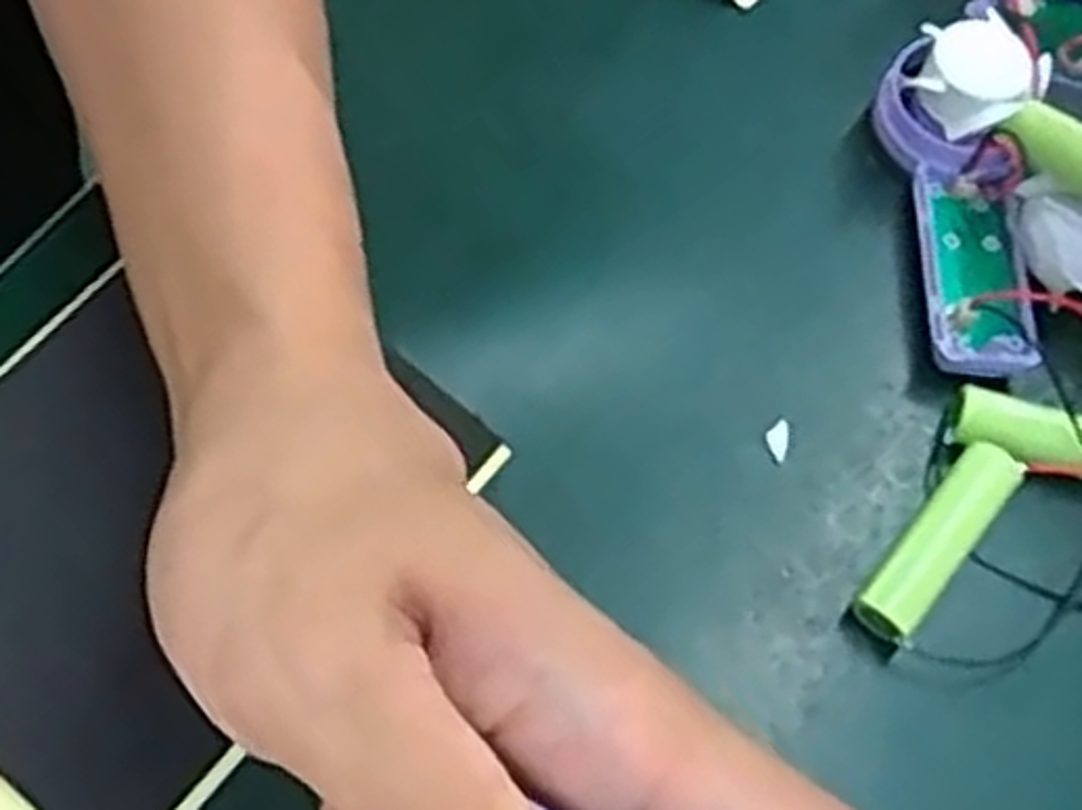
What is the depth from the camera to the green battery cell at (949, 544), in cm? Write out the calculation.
Edge pixels: (1003, 450), (871, 633)
True size across the view: about 5.1 cm
Size in pixels = sqrt((1003 - 871)^2 + (633 - 450)^2) = 226 px
Focal length: about 1460 px
Depth = focal length * true size / size in pixels = 1460 * 5.1 / 226 = 32.9 cm
